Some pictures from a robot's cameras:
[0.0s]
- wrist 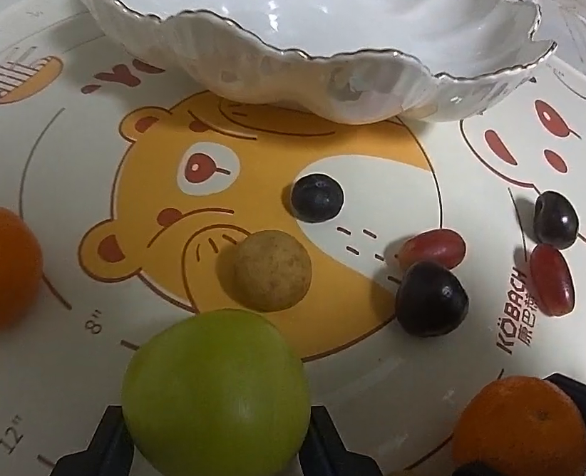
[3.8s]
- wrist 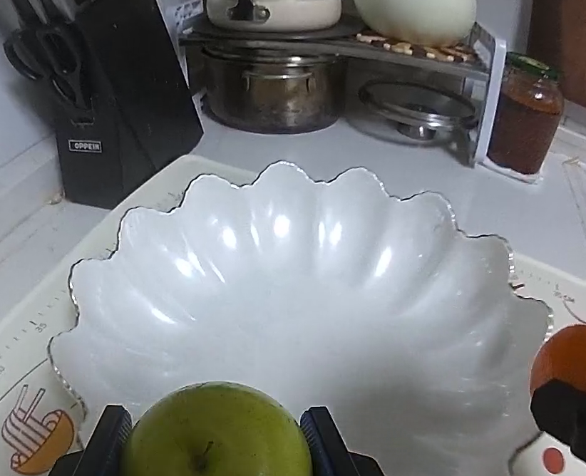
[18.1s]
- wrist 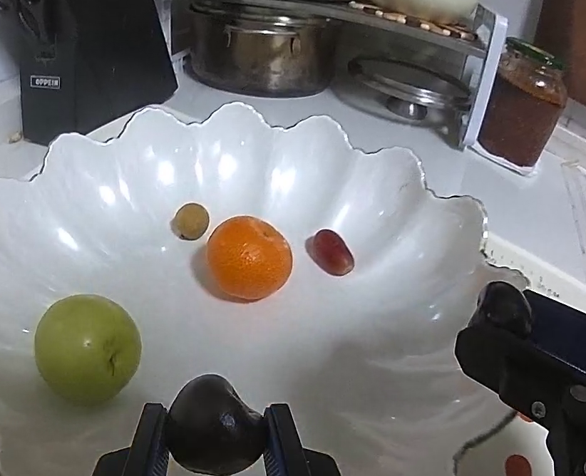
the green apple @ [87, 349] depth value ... 159 mm
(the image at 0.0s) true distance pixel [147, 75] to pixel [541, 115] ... 271 mm
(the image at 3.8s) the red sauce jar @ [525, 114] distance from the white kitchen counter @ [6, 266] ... 597 mm
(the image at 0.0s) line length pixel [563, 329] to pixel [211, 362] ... 169 mm
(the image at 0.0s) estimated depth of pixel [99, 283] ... 150 mm
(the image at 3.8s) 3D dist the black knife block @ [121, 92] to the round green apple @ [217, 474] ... 362 mm
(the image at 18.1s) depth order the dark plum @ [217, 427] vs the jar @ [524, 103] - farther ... The jar
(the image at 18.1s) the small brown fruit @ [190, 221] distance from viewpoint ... 272 mm
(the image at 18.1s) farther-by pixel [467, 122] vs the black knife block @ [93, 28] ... 135 mm
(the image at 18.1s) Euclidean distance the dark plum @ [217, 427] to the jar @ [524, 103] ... 493 mm
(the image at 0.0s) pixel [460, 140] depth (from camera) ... 236 mm
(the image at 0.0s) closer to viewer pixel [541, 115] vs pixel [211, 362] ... Pixel [211, 362]
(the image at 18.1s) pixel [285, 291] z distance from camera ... 255 mm
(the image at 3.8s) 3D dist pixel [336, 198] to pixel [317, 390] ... 153 mm
